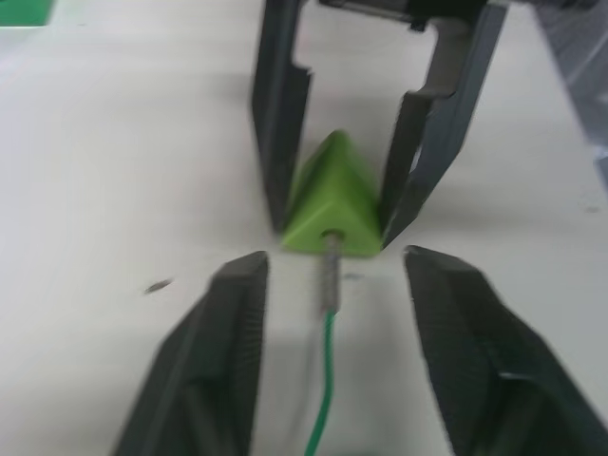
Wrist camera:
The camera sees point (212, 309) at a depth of 6.7 cm.
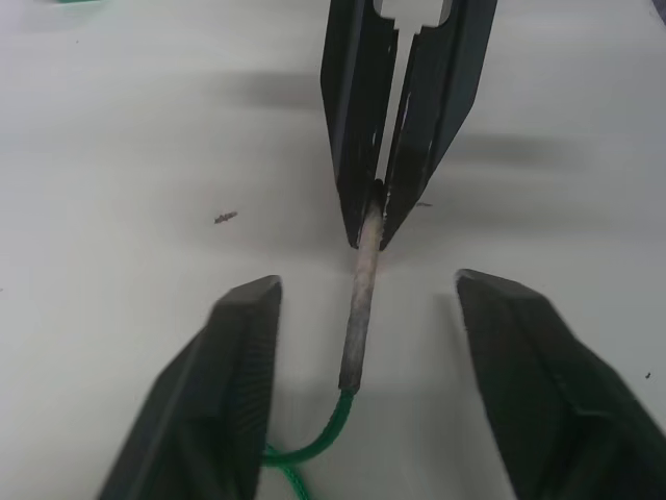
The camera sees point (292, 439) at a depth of 8.7 cm.
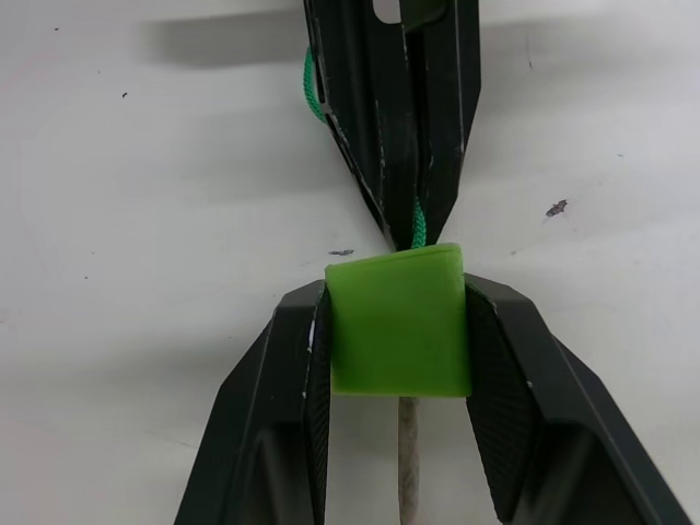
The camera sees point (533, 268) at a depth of 10.9 cm.
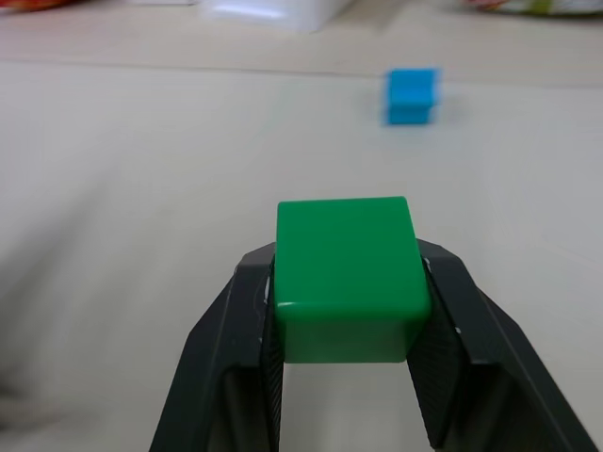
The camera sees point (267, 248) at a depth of 8.3 cm.
